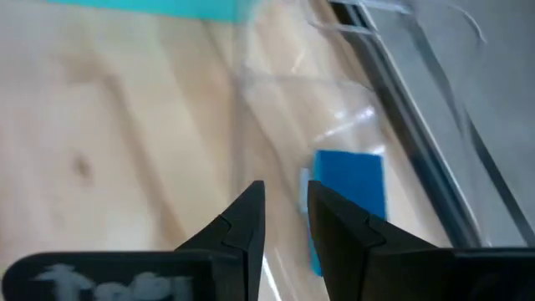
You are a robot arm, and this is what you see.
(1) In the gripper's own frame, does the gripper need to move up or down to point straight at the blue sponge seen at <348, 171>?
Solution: down
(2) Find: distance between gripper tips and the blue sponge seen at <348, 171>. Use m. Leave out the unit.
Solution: 0.127
